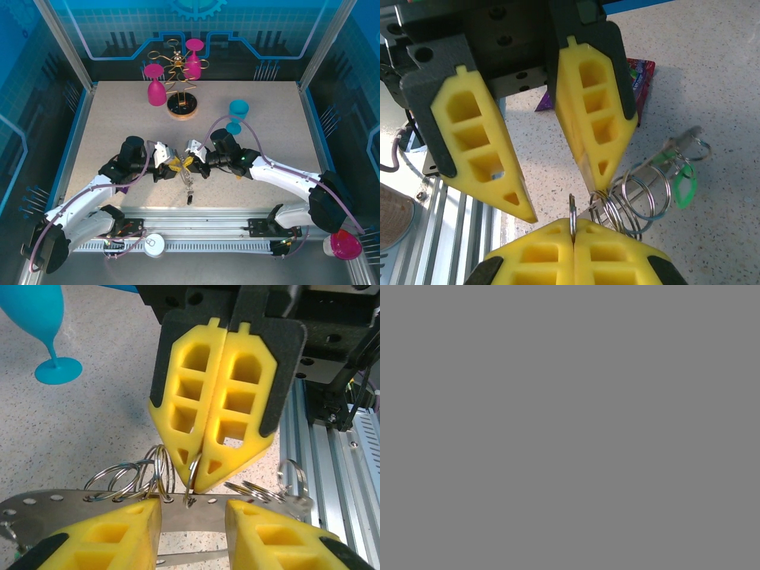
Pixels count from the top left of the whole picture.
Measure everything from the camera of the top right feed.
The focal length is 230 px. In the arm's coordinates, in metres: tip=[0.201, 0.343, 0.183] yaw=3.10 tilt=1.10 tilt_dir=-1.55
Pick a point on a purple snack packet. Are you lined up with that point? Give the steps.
Purple snack packet: at (641, 80)
Going straight down, the gripper lands at: (595, 282)
Gap right in the picture ≈ 0.087 m
Gap up in the picture ≈ 0.260 m
Picture right, in the arm's axes = (cos(yaw), sin(yaw)) = (cos(3.10), sin(3.10)) = (-0.999, 0.042)
Picture up, in the arm's axes = (-sin(yaw), cos(yaw)) = (-0.042, -0.999)
Move = gap right × picture right + gap up × picture up = 0.087 × (-0.999, 0.042) + 0.260 × (-0.042, -0.999) = (-0.098, -0.256) m
New position = tip + move = (0.201, 0.343) + (-0.098, -0.256) = (0.103, 0.087) m
Distance to move = √((-0.098)² + (-0.256)²) = 0.274 m
Lined up (within 0.02 m)? 0.274 ≥ 0.02, so no
